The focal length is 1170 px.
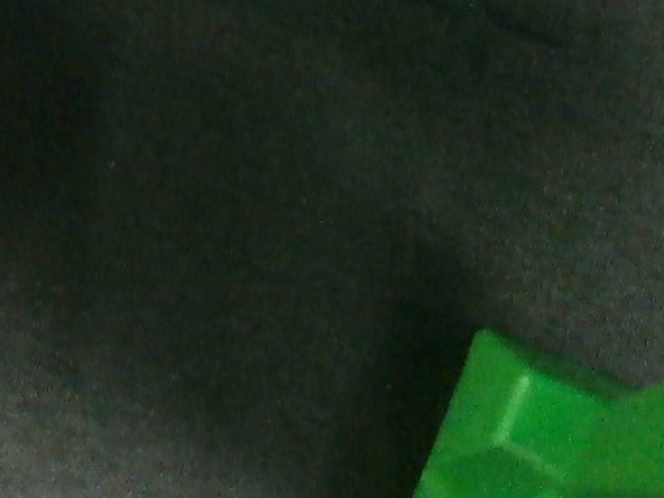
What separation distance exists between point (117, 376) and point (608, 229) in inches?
2.86

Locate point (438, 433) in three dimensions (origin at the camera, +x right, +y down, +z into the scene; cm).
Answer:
(1.4, 2.4, 15.7)

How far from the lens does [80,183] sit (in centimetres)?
16.6

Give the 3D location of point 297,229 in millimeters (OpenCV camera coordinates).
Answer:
(-5, -3, 167)

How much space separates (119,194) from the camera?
166 millimetres

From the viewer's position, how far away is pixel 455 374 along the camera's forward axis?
0.552ft

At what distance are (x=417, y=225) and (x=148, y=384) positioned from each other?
1.75 inches

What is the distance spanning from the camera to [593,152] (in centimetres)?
16.7

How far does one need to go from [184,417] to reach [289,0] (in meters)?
0.06

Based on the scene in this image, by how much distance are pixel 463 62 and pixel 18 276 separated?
2.76 inches

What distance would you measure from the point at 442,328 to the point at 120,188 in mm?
50

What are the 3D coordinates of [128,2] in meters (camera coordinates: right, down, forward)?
(-0.029, -0.035, 0.165)

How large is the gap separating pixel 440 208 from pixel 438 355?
2.1 cm

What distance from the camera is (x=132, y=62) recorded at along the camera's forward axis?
0.17 meters

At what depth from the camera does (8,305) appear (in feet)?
0.55

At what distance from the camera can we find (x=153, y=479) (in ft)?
0.55

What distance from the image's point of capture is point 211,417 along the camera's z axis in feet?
0.55

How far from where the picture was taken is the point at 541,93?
16.6 centimetres
